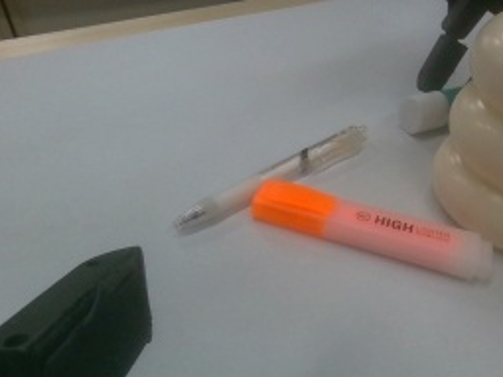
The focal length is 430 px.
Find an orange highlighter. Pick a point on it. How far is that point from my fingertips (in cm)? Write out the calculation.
Where the fingertips would meet: at (334, 265), depth ≈ 11.4 cm
Orange highlighter: at (444, 249), depth ≈ 20.3 cm
Forward = object depth − fingertip depth = 20.3 − 11.4 = 8.9 cm
Right of the fingertips ≈ 6.0 cm
Down from the fingertips ≈ -0.2 cm
Distance = √(forward² + right² + down²) = √(8.9² + 6.0² + (-0.2)²) = 10.7 cm
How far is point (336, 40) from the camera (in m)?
0.42
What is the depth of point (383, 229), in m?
0.21
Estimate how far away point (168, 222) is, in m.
0.22
